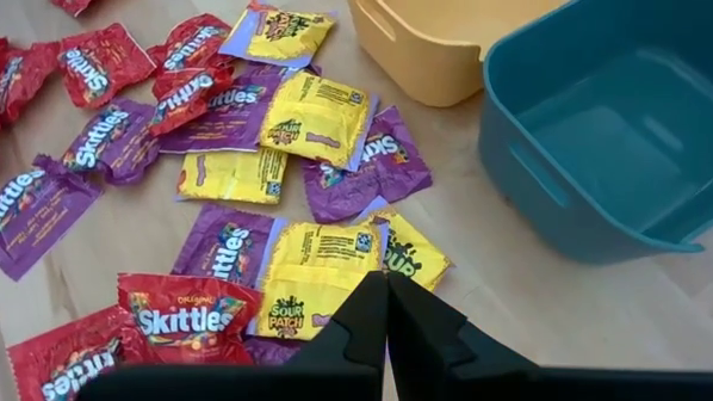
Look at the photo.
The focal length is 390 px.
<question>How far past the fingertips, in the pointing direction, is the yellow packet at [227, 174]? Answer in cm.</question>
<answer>Looks like 17.6 centimetres.</answer>
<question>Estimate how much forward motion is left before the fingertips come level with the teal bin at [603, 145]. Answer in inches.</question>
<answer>About 7.1 inches, forward only.</answer>
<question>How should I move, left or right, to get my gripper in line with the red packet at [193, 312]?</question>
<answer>My answer: left.</answer>
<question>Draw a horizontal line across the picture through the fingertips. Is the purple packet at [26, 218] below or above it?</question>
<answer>In the picture, the purple packet at [26, 218] is above the fingertips.</answer>
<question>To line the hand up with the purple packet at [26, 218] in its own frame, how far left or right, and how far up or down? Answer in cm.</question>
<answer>Move the gripper 24.5 centimetres to the left and 4.4 centimetres down.</answer>
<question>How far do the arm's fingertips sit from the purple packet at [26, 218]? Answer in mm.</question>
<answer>The purple packet at [26, 218] is 297 millimetres away.</answer>
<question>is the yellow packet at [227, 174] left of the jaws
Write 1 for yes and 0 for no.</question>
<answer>1</answer>
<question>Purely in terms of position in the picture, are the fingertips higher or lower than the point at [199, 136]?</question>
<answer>In the picture, the fingertips appear lower than the point at [199, 136].</answer>
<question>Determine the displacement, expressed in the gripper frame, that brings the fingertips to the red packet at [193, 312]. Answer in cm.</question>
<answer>In gripper coordinates, the offset from the fingertips to the red packet at [193, 312] is 9.9 centimetres to the left, 7.1 centimetres down and 8.9 centimetres forward.</answer>
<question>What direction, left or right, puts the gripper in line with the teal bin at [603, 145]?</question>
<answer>Hmm, right.</answer>
